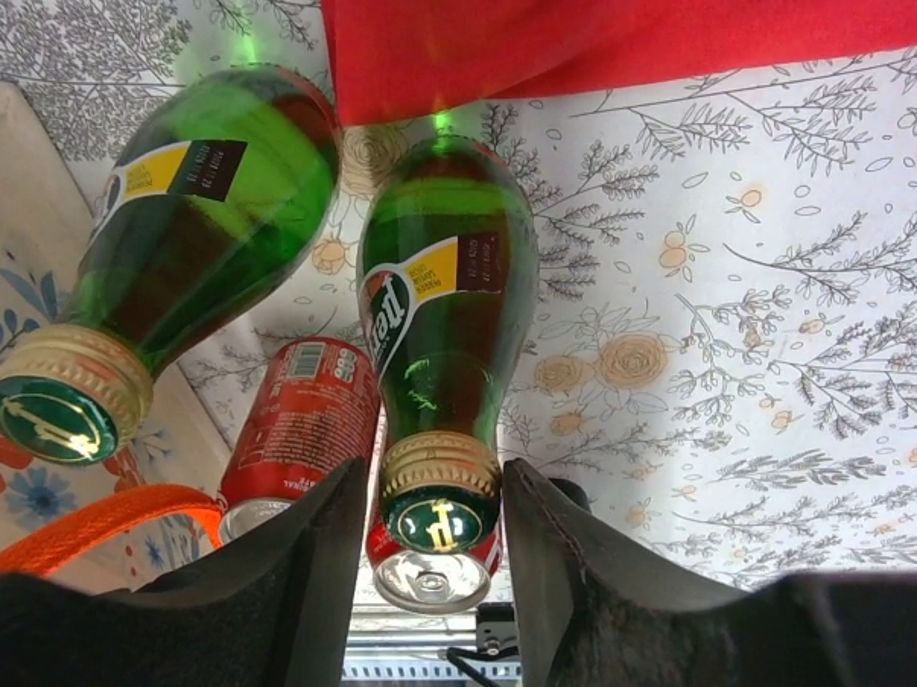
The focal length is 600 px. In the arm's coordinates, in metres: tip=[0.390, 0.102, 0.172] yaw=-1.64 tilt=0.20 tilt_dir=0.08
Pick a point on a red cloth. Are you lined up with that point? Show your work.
Red cloth: at (405, 56)
Where the gripper would land: (433, 446)
Gap right in the picture ≈ -0.016 m
Gap up in the picture ≈ 0.059 m
Picture right, in the arm's axes = (cos(yaw), sin(yaw)) = (cos(-1.64), sin(-1.64)) = (-0.069, -0.998)
Picture up, in the arm's axes = (-sin(yaw), cos(yaw)) = (0.998, -0.069)
Move = gap right × picture right + gap up × picture up = -0.016 × (-0.069, -0.998) + 0.059 × (0.998, -0.069) = (0.060, 0.012) m
Goal = tip + move = (0.390, 0.102) + (0.060, 0.012) = (0.450, 0.114) m
Length of the move = √(0.060² + 0.012²) = 0.061 m
Lined up (within 0.02 m)? 0.061 ≥ 0.02, so no
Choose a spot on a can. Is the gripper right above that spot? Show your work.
Can: at (415, 581)
Where the gripper would land: (433, 446)
Gap right in the picture ≈ -0.011 m
Gap up in the picture ≈ -0.139 m
Picture right, in the arm's axes = (cos(yaw), sin(yaw)) = (cos(-1.64), sin(-1.64)) = (-0.069, -0.998)
Picture up, in the arm's axes = (-sin(yaw), cos(yaw)) = (0.998, -0.069)
Move = gap right × picture right + gap up × picture up = -0.011 × (-0.069, -0.998) + (-0.139) × (0.998, -0.069) = (-0.138, 0.021) m
Goal = tip + move = (0.390, 0.102) + (-0.138, 0.021) = (0.252, 0.123) m
Length of the move = √((-0.138)² + 0.021²) = 0.140 m
Lined up (within 0.02 m)? 0.140 ≥ 0.02, so no
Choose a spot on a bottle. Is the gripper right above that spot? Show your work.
Bottle: at (219, 196)
Where the gripper would land: (433, 446)
Gap right in the picture ≈ -0.060 m
Gap up in the picture ≈ 0.044 m
Picture right, in the arm's axes = (cos(yaw), sin(yaw)) = (cos(-1.64), sin(-1.64)) = (-0.069, -0.998)
Picture up, in the arm's axes = (-sin(yaw), cos(yaw)) = (0.998, -0.069)
Move = gap right × picture right + gap up × picture up = -0.060 × (-0.069, -0.998) + 0.044 × (0.998, -0.069) = (0.048, 0.057) m
Goal = tip + move = (0.390, 0.102) + (0.048, 0.057) = (0.438, 0.159) m
Length of the move = √(0.048² + 0.057²) = 0.075 m
Lined up (within 0.02 m)? 0.075 ≥ 0.02, so no
